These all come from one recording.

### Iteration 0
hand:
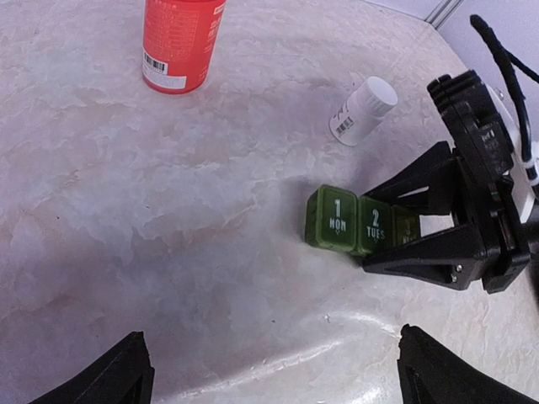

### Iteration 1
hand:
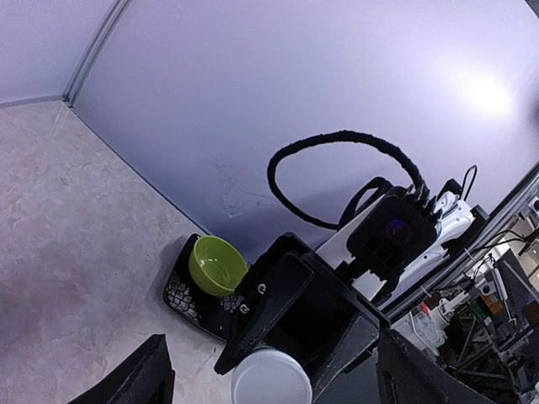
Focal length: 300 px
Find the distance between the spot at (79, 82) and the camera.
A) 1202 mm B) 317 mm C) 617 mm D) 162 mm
C)
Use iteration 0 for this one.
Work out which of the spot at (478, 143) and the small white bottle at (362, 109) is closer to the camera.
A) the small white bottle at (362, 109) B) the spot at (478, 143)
B)
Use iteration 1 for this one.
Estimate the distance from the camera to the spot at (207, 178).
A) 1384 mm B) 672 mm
B)
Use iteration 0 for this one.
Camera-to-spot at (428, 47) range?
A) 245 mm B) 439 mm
B)
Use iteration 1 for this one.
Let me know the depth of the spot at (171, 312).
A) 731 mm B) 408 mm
B)
